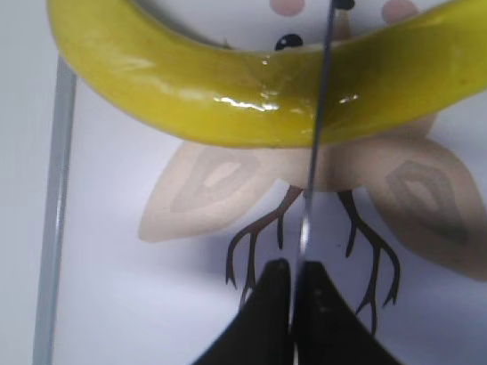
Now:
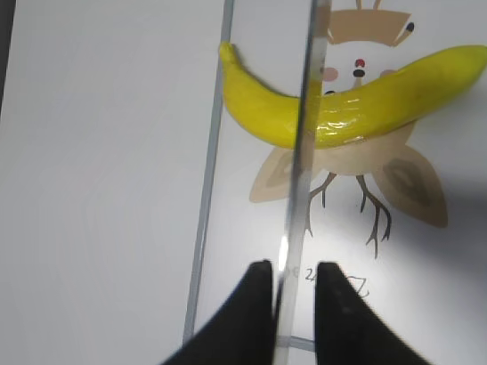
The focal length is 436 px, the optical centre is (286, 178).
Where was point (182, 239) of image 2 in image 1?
[10, 308]
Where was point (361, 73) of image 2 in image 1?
[349, 3]
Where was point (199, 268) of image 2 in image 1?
[46, 363]
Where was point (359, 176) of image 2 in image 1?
[343, 193]
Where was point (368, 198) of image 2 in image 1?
[359, 232]
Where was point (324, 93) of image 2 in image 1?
[279, 38]
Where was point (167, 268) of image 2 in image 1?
out of view
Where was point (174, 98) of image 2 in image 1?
out of view
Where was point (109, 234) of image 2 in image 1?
out of view
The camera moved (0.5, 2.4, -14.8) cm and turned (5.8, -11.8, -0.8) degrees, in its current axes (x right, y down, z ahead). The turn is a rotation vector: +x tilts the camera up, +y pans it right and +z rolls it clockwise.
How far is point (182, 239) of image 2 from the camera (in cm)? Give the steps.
In image 1: (10, 308)
Lens distortion: small
Without the rotation = (10, 308) rotated by (-5.8, 11.8, 0.8) degrees = (114, 339)
Disparity in y = 339 - 239 = 100 px
Pixels from centre = 339 - 178 = 161 px
Depth = (focal length · move down - pixels from centre · move ahead) / disparity = (436 · 2.4 - 161 · (-14.8)) / 100 = (1046.4 - (-2382.8)) / 100 = 3429.2 / 100 = 34.3 cm
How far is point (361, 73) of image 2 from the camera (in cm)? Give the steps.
In image 1: (349, 3)
Lens distortion: small
Without the rotation = (349, 3) rotated by (-5.8, 11.8, 0.8) degrees = (443, 46)
Disparity in x = 443 - 361 = 82 px
Pixels from centre = 443 - 286 = 157 px
Depth = (focal length · move right - pixels from centre · move ahead) / disparity = (436 · 0.5 - 157 · (-14.8)) / 82 = (218 - (-2323.6)) / 82 = 2541.6 / 82 = 31.0 cm
